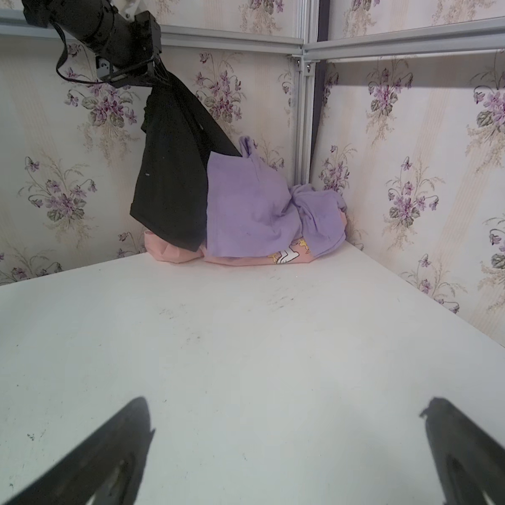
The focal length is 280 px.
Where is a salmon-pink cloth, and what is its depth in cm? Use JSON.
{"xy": [160, 249], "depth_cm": 59.3}
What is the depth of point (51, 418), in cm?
32.5
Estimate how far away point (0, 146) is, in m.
0.49
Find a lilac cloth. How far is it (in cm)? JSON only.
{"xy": [318, 205], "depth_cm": 68.0}
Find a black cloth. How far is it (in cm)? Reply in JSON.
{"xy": [183, 132], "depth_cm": 50.6}
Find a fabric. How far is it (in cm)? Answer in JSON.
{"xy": [253, 218], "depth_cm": 60.2}
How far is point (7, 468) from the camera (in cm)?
28.3
